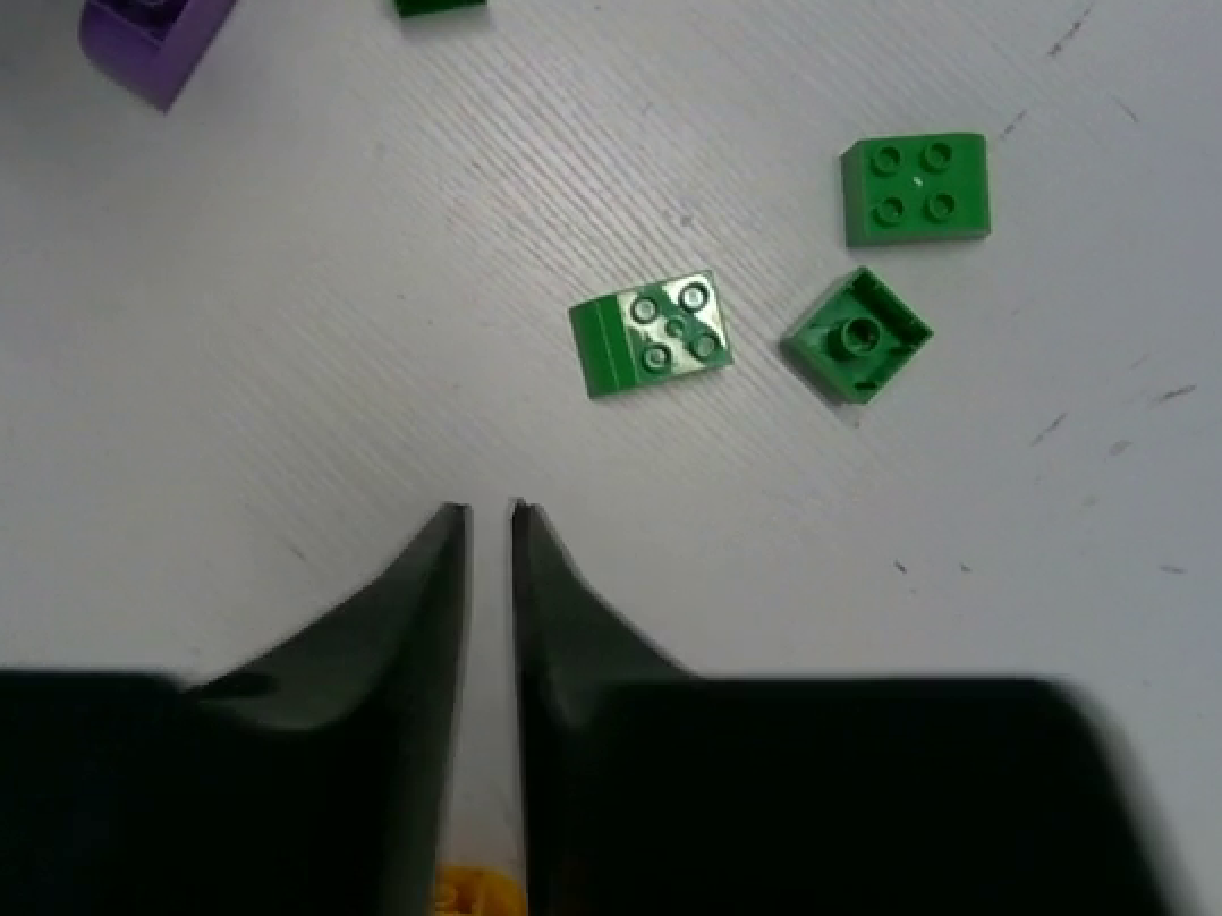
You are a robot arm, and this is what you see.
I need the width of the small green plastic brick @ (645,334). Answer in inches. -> 1.2 in
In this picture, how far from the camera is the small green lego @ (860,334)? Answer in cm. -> 29.5 cm
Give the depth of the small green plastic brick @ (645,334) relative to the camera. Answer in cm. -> 28.9 cm
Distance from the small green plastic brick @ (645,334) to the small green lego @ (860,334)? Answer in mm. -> 73 mm
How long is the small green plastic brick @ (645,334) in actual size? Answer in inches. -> 1.9 in
